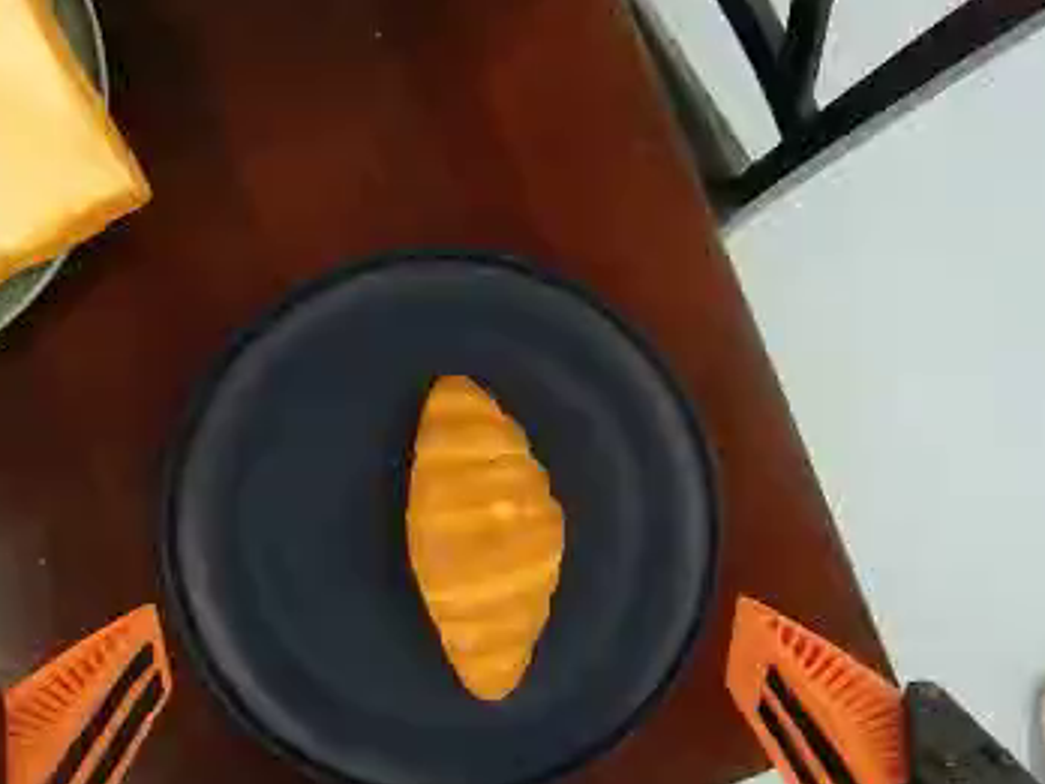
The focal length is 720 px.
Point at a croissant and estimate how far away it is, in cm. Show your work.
Position in the image: (484, 536)
Edge pixels: (484, 392), (484, 698)
Span in pixels = 698 − 392 = 306 px
True span ≈ 13.7 cm
Distance = focal length × true span / span in pixels = 720 × 13.7 / 306 = 32.2 cm
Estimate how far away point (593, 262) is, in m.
0.340
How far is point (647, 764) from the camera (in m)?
0.351
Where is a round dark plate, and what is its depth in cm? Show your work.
Position in the image: (277, 629)
Edge pixels: (186, 438), (702, 618)
Span in pixels = √((702 − 186)² + (618 − 438)²) = 546 px
True span ≈ 25.6 cm
Distance = focal length × true span / span in pixels = 720 × 25.6 / 546 = 33.8 cm
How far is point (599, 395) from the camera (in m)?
0.337
